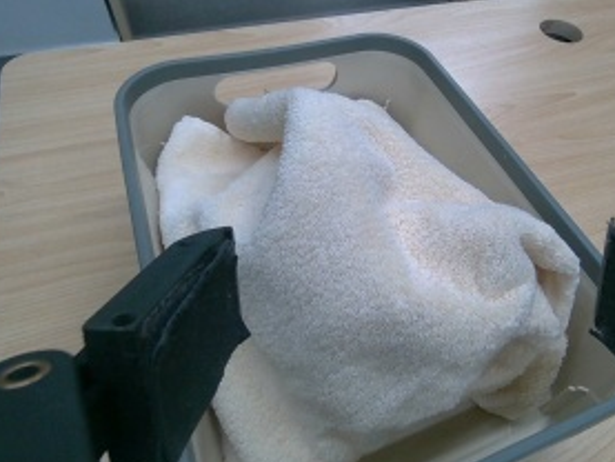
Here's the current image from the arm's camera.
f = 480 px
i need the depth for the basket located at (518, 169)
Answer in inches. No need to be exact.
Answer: Around 10 inches
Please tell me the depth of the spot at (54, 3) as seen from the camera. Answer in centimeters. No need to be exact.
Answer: Around 130 centimeters
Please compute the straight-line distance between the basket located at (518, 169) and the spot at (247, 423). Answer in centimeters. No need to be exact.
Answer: Around 18 centimeters
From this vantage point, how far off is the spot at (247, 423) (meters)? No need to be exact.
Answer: Around 0.21 meters
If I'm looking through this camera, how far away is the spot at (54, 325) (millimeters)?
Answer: Around 292 millimeters
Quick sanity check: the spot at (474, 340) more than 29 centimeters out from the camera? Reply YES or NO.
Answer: NO
